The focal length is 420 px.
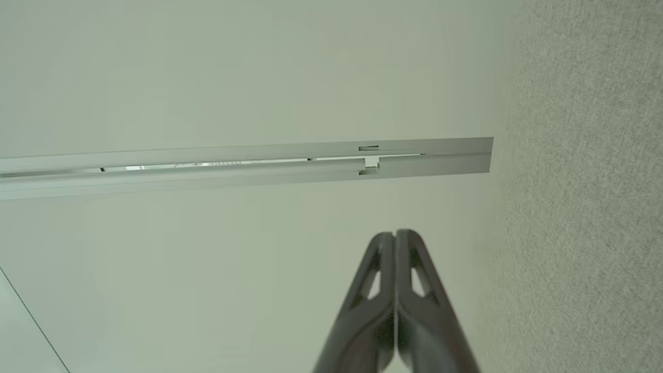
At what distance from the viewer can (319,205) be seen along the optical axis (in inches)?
32.03

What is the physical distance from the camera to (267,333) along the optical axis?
38.81 inches

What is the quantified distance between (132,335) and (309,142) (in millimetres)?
636

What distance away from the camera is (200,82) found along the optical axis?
2.344 feet

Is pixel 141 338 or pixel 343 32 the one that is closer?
pixel 343 32

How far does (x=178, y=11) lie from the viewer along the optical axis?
26.17 inches

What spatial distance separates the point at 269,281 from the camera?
2.981 ft

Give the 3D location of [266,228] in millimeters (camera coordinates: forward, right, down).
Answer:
(845, -124, 86)

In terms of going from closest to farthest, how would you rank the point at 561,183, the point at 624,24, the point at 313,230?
the point at 624,24 → the point at 561,183 → the point at 313,230

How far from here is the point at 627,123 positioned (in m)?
0.178

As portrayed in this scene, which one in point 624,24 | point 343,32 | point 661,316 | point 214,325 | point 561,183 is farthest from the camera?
point 214,325

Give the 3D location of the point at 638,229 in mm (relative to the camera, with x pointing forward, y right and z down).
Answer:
(169, 134, 19)

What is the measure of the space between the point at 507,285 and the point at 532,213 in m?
0.085

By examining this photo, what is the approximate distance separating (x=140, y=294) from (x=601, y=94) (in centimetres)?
95.2

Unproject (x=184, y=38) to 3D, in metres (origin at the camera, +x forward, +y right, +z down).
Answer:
(0.682, -0.220, -0.223)

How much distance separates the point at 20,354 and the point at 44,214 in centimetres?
39.9

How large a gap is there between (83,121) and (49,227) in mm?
248

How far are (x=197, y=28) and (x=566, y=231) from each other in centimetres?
61.3

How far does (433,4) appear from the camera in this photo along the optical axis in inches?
24.77

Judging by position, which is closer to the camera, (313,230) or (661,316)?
(661,316)

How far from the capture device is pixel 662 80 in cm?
15.7

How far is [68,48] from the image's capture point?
704 mm

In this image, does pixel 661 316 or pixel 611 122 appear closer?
pixel 661 316
